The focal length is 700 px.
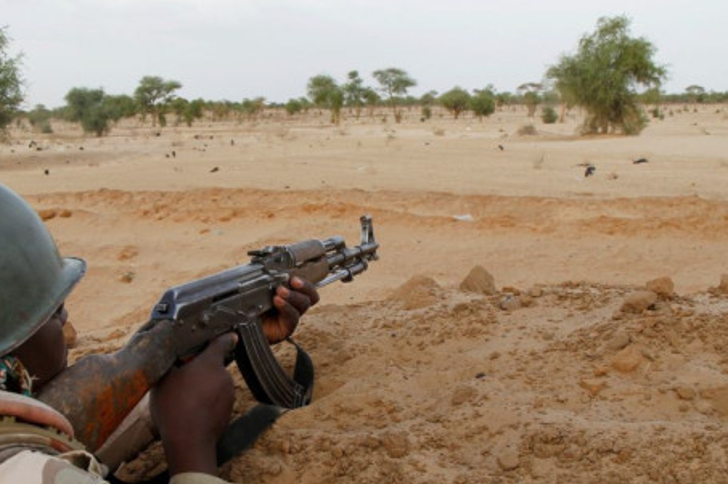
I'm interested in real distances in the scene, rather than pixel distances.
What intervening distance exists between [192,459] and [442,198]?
7.55 metres

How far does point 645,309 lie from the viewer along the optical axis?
3.55 meters

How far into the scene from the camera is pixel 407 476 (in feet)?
7.48

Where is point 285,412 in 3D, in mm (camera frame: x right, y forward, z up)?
(-317, 2775, -685)

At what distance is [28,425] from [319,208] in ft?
25.2

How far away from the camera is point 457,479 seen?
2.27 metres

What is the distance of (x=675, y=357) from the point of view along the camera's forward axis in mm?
3052

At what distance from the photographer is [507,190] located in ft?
31.9

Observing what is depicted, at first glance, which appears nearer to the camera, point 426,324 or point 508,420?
point 508,420

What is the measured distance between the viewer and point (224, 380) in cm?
222

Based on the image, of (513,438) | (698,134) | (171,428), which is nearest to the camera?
(171,428)

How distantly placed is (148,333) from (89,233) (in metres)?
7.24

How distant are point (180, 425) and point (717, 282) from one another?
4.97 meters

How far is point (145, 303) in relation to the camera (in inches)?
245

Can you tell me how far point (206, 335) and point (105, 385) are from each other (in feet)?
1.87

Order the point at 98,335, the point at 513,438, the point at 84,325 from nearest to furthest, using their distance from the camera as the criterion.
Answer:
the point at 513,438, the point at 98,335, the point at 84,325

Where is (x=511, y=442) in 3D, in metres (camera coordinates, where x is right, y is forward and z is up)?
(0.50, 2.46, -0.69)

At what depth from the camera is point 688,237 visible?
23.6 feet

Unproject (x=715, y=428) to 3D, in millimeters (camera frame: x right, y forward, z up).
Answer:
(1120, 2378, -602)

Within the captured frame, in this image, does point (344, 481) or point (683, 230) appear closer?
point (344, 481)

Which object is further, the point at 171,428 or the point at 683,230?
the point at 683,230

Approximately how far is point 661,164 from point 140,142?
24.8 m

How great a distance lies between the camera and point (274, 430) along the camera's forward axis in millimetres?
2604
